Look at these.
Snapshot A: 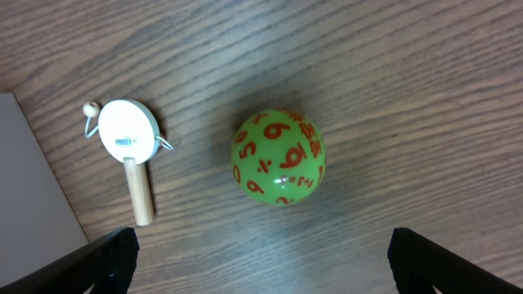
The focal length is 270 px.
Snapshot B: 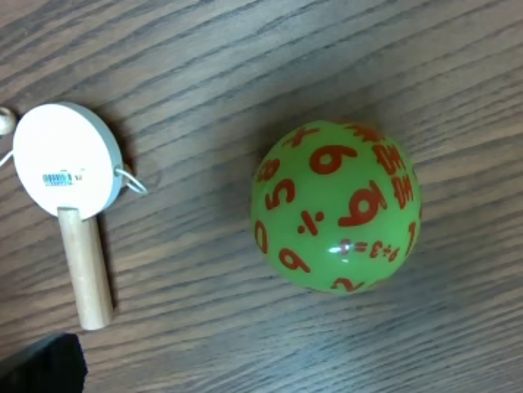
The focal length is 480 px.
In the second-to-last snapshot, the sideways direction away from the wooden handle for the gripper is right.
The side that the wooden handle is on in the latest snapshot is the left.
